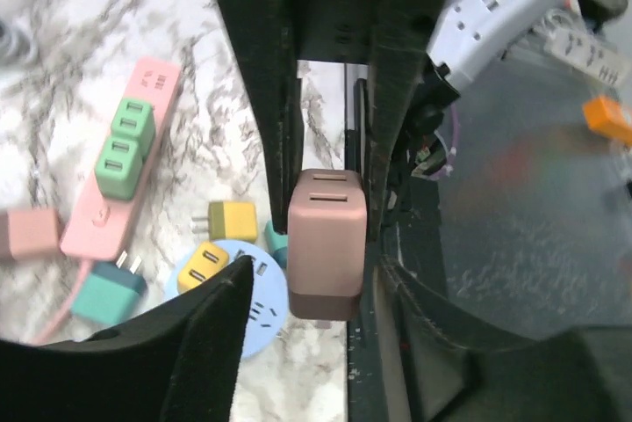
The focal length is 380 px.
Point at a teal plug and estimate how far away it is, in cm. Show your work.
Position in the image: (115, 287)
Edge pixels: (88, 276), (138, 303)
Size in the image = √((138 − 88)² + (303 − 276)²) = 57 px
Physical size ≈ 4.4 cm
Depth = focal length × physical size ÷ size in the image = 380 × 4.4 ÷ 57 = 29.3 cm
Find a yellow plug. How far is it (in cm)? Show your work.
Position in the image: (211, 258)
Edge pixels: (177, 283), (221, 249)
Size in the image = √((221 − 177)² + (283 − 249)²) = 56 px
Physical size ≈ 4.1 cm
Depth = focal length × physical size ÷ size in the image = 380 × 4.1 ÷ 56 = 27.8 cm
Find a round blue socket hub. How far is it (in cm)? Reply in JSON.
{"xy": [269, 305], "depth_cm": 34.5}
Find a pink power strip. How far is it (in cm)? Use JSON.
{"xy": [99, 224], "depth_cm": 32.6}
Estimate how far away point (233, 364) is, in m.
0.114
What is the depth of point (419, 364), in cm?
7.4
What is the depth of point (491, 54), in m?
0.360
